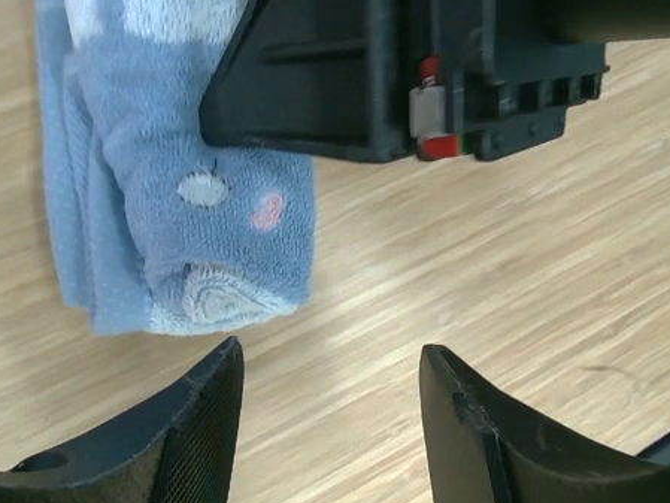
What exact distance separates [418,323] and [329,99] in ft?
0.392

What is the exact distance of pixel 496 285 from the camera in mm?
246

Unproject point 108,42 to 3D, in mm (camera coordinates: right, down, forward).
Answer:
(-61, -56, 163)

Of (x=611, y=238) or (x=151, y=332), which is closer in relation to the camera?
(x=151, y=332)

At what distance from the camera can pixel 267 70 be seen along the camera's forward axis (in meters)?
0.153

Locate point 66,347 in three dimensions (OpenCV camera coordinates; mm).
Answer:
(-90, 32, 196)

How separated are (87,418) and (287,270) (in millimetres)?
89

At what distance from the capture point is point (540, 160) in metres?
0.250

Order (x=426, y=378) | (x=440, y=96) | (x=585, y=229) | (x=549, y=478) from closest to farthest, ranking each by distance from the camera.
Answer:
(x=549, y=478) < (x=440, y=96) < (x=426, y=378) < (x=585, y=229)

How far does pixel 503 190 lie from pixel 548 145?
0.096 ft

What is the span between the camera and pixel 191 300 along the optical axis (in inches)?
6.86

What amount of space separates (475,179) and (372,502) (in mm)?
138

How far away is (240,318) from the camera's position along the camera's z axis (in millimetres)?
184

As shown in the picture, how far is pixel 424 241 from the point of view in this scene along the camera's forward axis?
23.5cm

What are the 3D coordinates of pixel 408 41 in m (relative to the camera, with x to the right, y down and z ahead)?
(0.015, -0.042, 0.119)

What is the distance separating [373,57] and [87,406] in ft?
0.503

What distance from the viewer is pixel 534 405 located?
0.834 ft

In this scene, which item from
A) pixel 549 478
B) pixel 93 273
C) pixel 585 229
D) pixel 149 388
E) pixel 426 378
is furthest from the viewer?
pixel 585 229

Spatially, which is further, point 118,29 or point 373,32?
point 118,29

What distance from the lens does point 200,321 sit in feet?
0.599

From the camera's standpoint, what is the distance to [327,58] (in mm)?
139

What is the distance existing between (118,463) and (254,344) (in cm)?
14.3

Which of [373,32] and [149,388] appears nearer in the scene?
[373,32]
